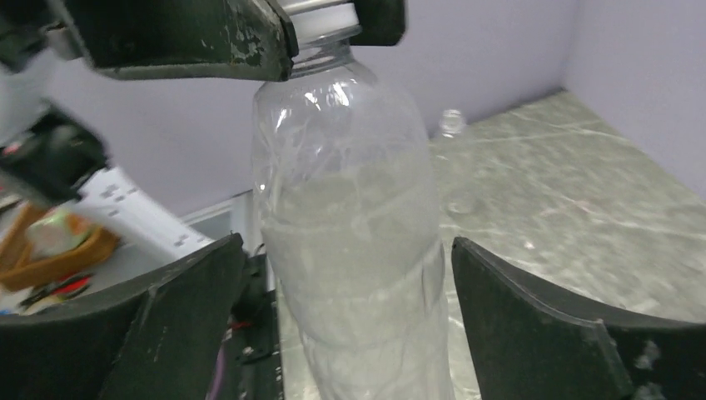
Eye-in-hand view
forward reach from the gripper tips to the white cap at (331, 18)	9 millimeters.
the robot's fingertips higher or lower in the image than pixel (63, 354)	Higher.
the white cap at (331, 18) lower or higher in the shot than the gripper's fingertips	Higher.
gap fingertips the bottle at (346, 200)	48 millimeters.
